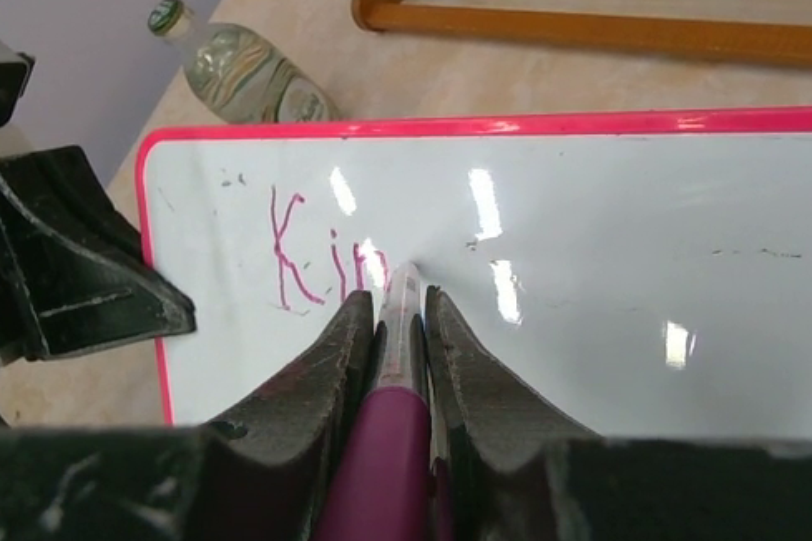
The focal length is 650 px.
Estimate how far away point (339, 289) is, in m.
0.245
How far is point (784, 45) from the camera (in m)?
0.341
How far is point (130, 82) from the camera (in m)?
0.748
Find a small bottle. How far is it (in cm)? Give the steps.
Pixel: (229, 70)
Endpoints: (206, 107), (266, 40)
Size in pixels = √((266 - 206)² + (107 - 40)²) = 90 px
Actual size ≈ 6.3 cm
Depth = focal length · actual size / size in pixels = 650 · 6.3 / 90 = 45.5 cm
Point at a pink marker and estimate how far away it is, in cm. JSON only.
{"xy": [396, 360], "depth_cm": 10.7}
